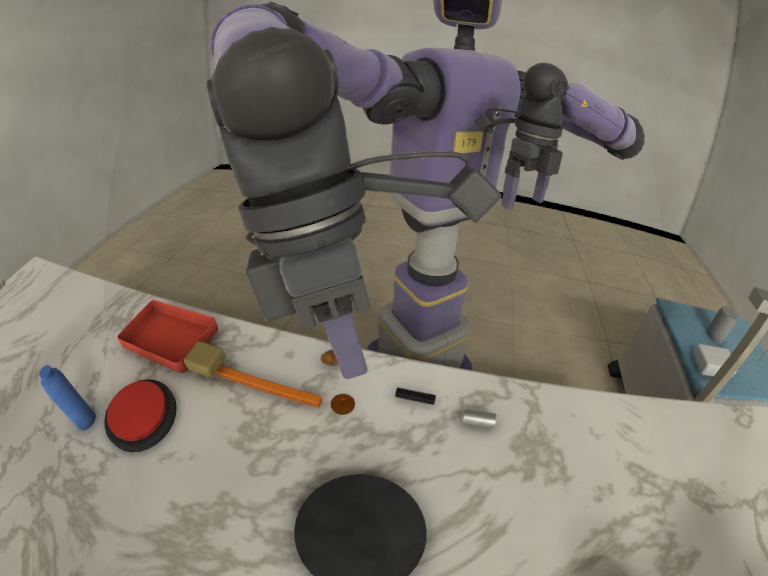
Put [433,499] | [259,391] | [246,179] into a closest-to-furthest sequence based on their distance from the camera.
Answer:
[246,179] < [433,499] < [259,391]

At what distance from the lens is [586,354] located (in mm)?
1714

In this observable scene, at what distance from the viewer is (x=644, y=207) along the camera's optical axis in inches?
118.90

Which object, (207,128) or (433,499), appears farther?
(207,128)

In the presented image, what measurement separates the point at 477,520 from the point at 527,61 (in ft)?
11.226

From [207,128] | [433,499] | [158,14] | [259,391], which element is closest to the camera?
[433,499]

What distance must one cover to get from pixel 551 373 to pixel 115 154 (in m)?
3.748

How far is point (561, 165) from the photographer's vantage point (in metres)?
3.076

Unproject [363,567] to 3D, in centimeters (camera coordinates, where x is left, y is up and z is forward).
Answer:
(2.2, -29.8, 29.8)

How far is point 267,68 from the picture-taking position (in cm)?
12.8

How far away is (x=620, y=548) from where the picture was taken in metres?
0.303

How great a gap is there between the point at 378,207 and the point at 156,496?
9.267 ft

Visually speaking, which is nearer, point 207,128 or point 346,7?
point 346,7

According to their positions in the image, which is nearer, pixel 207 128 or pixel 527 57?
pixel 527 57

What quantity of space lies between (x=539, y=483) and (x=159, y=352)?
649 millimetres

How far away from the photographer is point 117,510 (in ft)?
1.050

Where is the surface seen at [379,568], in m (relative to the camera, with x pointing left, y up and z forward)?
(0.005, -0.300, 0.298)

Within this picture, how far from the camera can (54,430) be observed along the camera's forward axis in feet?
1.266

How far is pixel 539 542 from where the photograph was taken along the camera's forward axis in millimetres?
331

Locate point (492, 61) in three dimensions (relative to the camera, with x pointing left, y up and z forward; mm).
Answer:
(-184, 385, 502)

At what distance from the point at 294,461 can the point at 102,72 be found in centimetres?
344.4

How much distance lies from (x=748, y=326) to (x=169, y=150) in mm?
4872

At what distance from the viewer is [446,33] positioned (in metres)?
2.614
